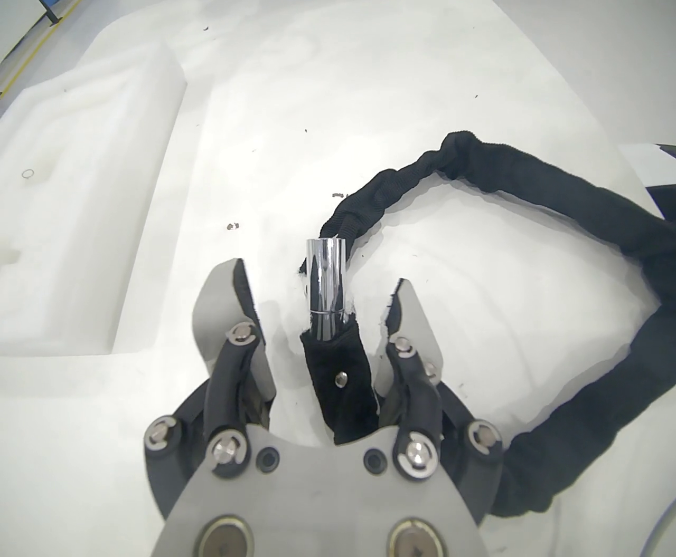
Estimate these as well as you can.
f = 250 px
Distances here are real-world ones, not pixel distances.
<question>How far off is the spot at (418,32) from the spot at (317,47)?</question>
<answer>10.7 centimetres</answer>
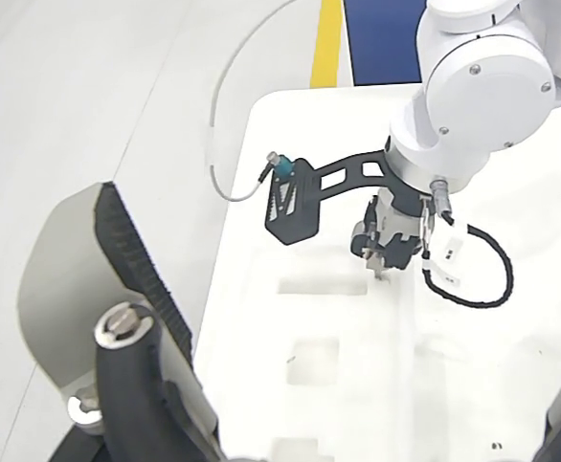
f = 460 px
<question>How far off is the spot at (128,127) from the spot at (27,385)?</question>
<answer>88.7 centimetres</answer>
